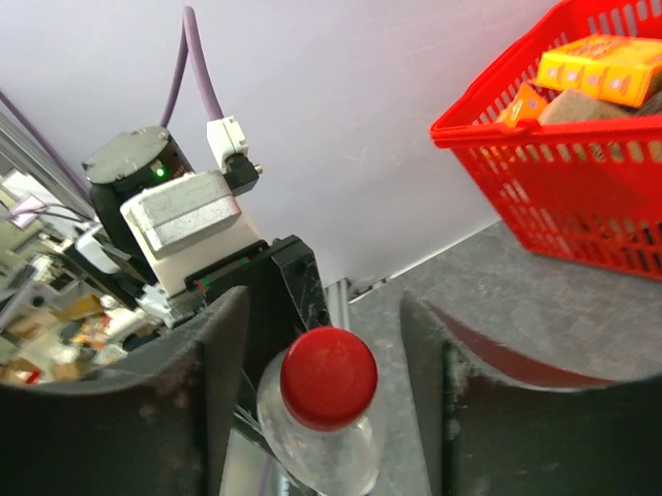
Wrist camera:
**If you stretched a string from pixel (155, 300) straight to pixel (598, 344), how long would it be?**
About 53.0 cm apart.

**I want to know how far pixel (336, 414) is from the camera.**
Somewhere near 12.1 cm.

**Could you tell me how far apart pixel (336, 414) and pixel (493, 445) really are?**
Roughly 6.3 cm.

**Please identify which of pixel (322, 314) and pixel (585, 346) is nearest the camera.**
The closer one is pixel (322, 314).

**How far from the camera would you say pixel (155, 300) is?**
The camera is 52.8 cm from pixel (155, 300).

